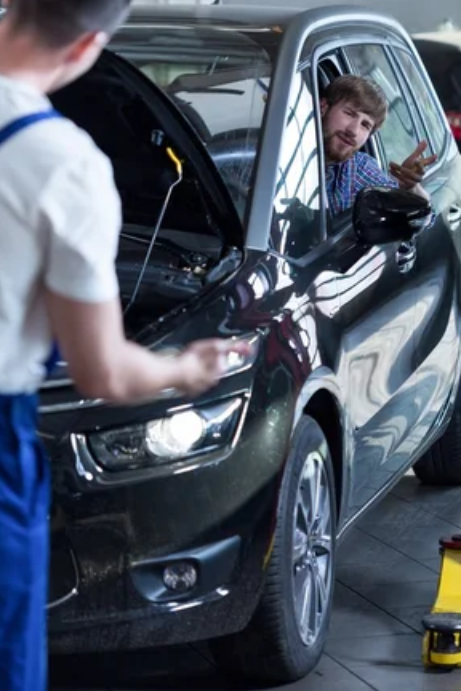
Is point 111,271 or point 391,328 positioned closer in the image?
point 111,271

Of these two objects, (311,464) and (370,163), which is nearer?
(311,464)

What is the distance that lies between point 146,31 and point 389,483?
1.61 meters

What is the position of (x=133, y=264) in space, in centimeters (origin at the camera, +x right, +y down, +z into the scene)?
(-26, -22, 518)

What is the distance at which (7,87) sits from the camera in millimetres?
2872

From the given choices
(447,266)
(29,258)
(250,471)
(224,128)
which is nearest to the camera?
(29,258)

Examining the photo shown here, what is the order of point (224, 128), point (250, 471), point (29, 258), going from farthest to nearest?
point (224, 128)
point (250, 471)
point (29, 258)

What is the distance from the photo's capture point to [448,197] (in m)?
6.75

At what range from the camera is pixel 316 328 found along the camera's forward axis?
511 cm

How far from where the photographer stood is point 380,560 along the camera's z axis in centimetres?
632

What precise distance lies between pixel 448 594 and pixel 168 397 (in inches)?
51.6

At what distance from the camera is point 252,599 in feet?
15.4

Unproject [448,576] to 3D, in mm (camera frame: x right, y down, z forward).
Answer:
(631, 668, 5573)

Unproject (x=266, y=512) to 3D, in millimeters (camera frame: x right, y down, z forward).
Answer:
(87, 406, 4690)

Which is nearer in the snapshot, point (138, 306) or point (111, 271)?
point (111, 271)

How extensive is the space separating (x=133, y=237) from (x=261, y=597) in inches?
44.2

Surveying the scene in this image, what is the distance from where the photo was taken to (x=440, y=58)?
57.9ft

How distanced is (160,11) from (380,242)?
118 centimetres

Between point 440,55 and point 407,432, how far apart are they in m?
12.1

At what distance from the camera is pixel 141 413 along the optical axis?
4.54m

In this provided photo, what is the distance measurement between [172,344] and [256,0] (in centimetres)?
2087

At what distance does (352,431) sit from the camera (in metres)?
5.43

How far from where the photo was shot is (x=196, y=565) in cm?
457
